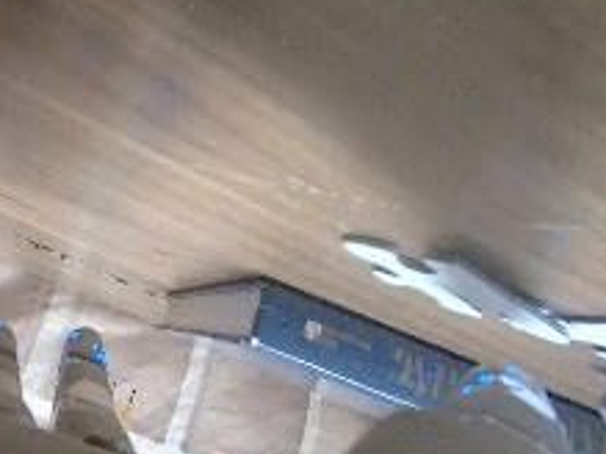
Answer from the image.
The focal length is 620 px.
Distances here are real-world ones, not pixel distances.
the point at (164,283) to the point at (76,178) straight line: 16.3 centimetres.
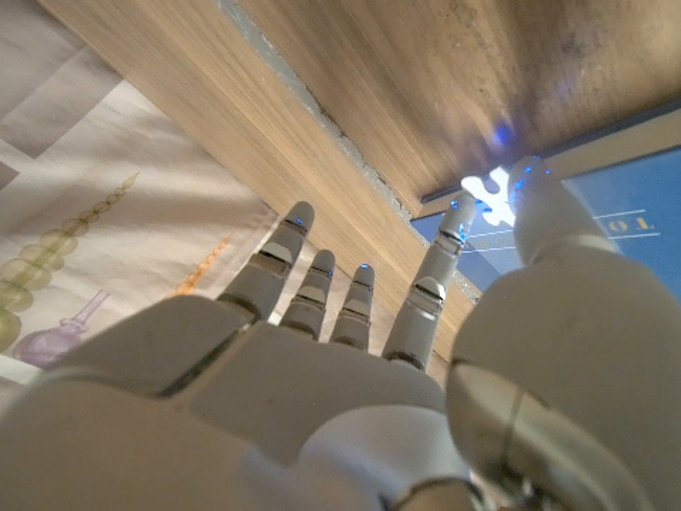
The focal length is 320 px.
the point at (379,94) to the point at (220,185) straight line: 32.1 centimetres.
